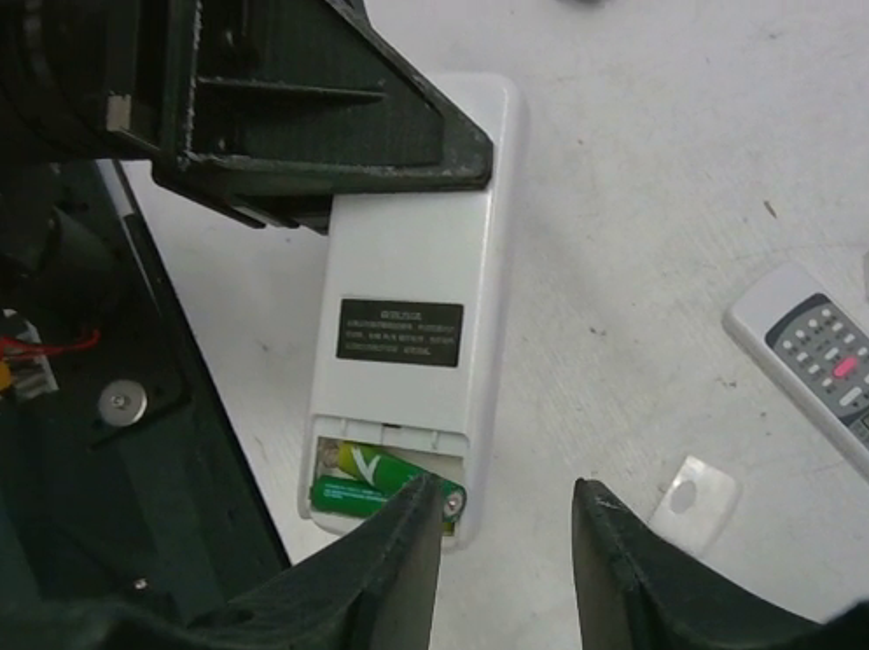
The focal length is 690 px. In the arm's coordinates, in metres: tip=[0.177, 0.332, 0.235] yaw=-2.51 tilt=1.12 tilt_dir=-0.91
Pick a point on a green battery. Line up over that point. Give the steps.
Green battery: at (368, 493)
Going straight down, the gripper lands at: (540, 550)
Gap right in the image: about -0.042 m
Gap up in the image: about 0.006 m
Image right, in the arm's axes = (cos(yaw), sin(yaw)) = (cos(-2.51), sin(-2.51)) = (-0.807, -0.590)
Image up, in the arm's axes = (-sin(yaw), cos(yaw)) = (0.590, -0.807)
Move = gap right * image right + gap up * image up = -0.042 * (-0.807, -0.590) + 0.006 * (0.590, -0.807) = (0.037, 0.020) m
New position = tip + move = (0.177, 0.332) + (0.037, 0.020) = (0.214, 0.352) m
Length of the move = sqrt(0.037^2 + 0.020^2) = 0.042 m
Already lined up (within 0.02 m)? 0.042 >= 0.02, so no
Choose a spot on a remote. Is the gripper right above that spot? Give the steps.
Remote: at (408, 254)
Going straight down, the gripper lands at: (540, 550)
Gap right in the image: about -0.029 m
Gap up in the image: about 0.070 m
Image right, in the arm's axes = (cos(yaw), sin(yaw)) = (cos(-2.51), sin(-2.51)) = (-0.807, -0.590)
Image up, in the arm's axes = (-sin(yaw), cos(yaw)) = (0.590, -0.807)
Move = gap right * image right + gap up * image up = -0.029 * (-0.807, -0.590) + 0.070 * (0.590, -0.807) = (0.065, -0.039) m
New position = tip + move = (0.177, 0.332) + (0.065, -0.039) = (0.242, 0.293) m
Length of the move = sqrt(0.065^2 + (-0.039)^2) = 0.076 m
Lined up (within 0.02 m)? 0.076 >= 0.02, so no
